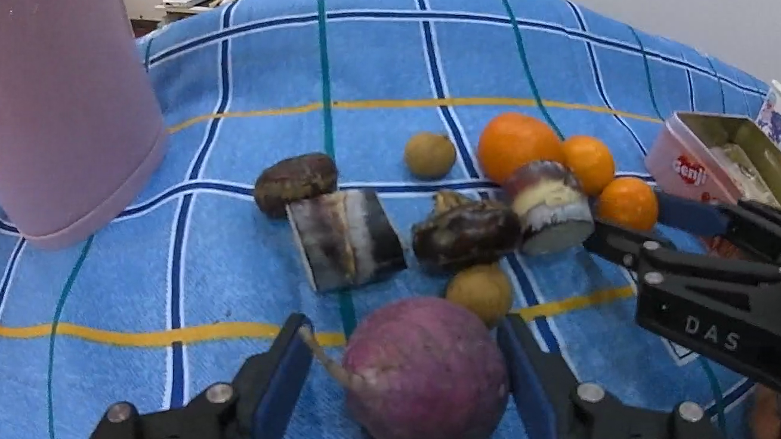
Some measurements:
Do you know how wide the small yellow-brown fruit at (430, 153) is in centimetres? Number only. -> 2.8
closer to camera: the blue checked cloth or the small yellow-brown fruit at (430, 153)? -> blue checked cloth
what's the real distance the blue checked cloth at (185, 288) to the small yellow-brown fruit at (430, 153)
(in centimetres) Number only. -> 13.4
